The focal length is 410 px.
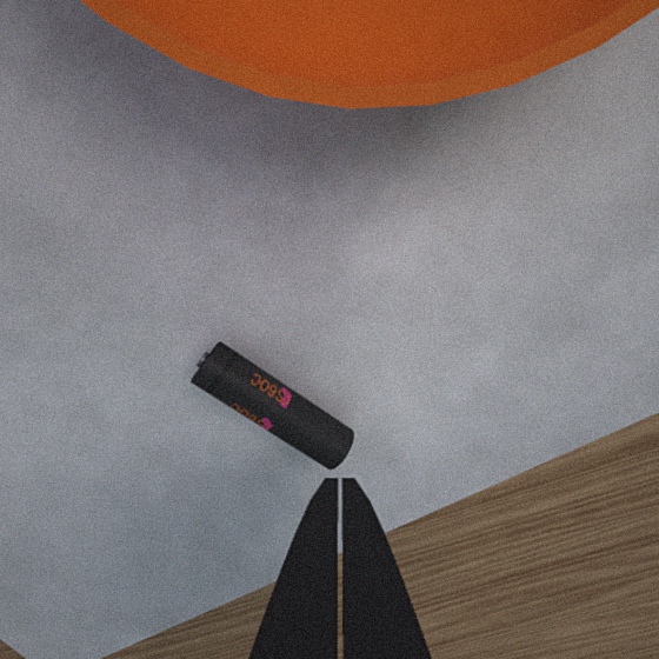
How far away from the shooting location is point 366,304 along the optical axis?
4.64 inches

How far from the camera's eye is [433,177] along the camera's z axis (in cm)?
10.6

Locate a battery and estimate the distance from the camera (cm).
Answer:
(273,406), 11.5 cm

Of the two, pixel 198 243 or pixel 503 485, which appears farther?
pixel 503 485

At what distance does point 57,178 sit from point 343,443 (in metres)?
0.106

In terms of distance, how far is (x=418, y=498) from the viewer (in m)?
0.144

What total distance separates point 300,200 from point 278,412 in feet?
0.192

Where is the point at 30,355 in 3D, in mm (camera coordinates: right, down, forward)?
(-91, 8, 124)

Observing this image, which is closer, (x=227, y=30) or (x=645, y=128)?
(x=227, y=30)

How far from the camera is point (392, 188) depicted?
0.350ft

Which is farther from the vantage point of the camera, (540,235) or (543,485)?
(543,485)

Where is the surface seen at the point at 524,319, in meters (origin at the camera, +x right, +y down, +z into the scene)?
(0.057, -0.003, 0.120)

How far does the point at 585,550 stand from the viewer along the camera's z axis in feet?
0.506

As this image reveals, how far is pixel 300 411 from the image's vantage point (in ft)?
0.386

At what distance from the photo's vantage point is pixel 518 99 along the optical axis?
0.099 meters

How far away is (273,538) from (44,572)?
0.091 metres

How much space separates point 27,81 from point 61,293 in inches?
2.09

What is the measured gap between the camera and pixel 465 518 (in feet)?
0.487
